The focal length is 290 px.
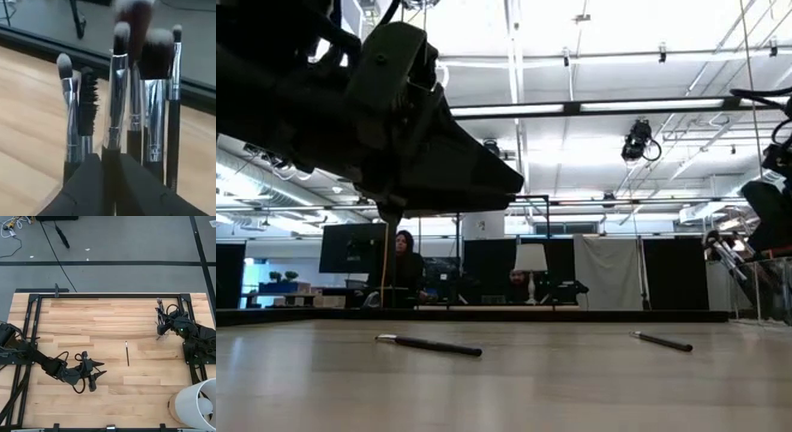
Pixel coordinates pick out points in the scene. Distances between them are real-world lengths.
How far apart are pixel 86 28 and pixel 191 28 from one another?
75.5 centimetres

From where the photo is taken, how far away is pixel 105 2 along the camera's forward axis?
235.2cm

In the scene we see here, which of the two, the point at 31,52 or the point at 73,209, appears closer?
the point at 73,209

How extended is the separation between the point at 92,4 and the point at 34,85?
2206 millimetres

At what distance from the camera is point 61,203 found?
6.6cm

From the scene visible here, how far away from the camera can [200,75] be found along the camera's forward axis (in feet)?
5.809

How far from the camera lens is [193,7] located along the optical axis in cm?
239.3

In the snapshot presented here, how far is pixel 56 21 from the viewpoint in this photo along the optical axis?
212.3cm

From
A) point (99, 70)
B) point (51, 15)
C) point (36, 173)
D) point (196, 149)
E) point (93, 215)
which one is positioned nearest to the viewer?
point (93, 215)

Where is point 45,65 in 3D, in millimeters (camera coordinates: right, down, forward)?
(-75, -50, 333)

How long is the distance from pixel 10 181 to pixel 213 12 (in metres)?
2.455

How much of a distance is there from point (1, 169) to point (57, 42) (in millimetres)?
173

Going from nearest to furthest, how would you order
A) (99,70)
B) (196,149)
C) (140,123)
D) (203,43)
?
(140,123), (196,149), (99,70), (203,43)

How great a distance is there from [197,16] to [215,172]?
225.6 centimetres

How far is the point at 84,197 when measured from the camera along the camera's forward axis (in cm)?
6.9

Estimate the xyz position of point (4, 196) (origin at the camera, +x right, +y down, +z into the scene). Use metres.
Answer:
(-0.079, 0.068, 0.212)

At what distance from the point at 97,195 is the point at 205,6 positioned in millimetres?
2606

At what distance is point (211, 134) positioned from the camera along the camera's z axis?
0.898 ft

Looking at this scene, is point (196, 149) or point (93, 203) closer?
point (93, 203)

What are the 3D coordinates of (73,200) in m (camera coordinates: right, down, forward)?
(-0.008, 0.022, 0.067)

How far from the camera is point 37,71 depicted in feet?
1.064

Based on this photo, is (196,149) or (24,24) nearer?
(196,149)

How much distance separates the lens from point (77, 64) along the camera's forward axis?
325mm
